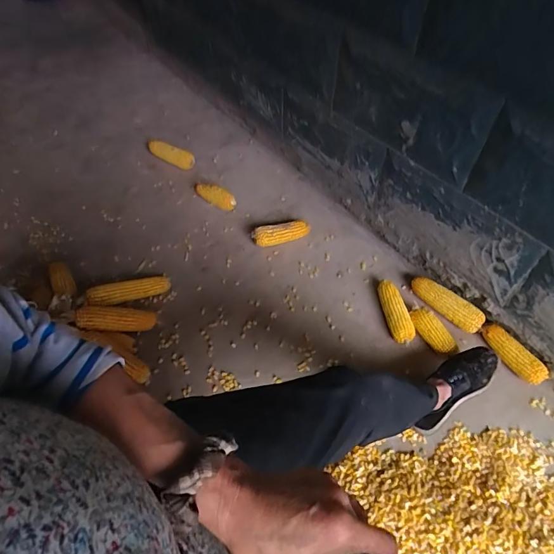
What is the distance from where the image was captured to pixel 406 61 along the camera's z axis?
2.665 feet

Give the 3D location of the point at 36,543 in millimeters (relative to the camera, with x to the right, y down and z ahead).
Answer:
(-79, 88, 131)

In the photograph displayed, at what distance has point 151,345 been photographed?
3.164ft

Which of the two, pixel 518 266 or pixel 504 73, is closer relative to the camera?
pixel 504 73

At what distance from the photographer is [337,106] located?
1045 millimetres

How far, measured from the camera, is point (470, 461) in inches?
31.80

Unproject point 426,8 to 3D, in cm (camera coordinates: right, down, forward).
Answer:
(27.4, -49.3, 72.6)

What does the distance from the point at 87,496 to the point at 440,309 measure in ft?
3.17

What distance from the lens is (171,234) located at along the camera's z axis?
118.9cm

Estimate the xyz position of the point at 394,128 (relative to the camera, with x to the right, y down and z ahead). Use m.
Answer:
(0.273, -0.346, 0.919)

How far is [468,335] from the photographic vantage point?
3.224 feet

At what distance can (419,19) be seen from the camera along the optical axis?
2.473ft

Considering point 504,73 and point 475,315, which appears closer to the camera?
point 504,73

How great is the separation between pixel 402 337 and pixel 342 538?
75.3 cm

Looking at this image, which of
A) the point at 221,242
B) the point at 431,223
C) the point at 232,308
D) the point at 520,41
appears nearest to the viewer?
the point at 520,41

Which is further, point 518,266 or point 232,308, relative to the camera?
point 232,308

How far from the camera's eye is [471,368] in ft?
2.71

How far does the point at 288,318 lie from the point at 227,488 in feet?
2.51

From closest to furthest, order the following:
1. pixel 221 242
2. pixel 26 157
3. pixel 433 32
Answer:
1. pixel 433 32
2. pixel 221 242
3. pixel 26 157

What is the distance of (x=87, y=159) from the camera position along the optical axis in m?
1.39

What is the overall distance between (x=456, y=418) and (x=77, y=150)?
1.41 metres

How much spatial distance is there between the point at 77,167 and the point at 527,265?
4.490 ft

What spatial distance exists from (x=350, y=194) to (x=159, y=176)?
27.07 inches
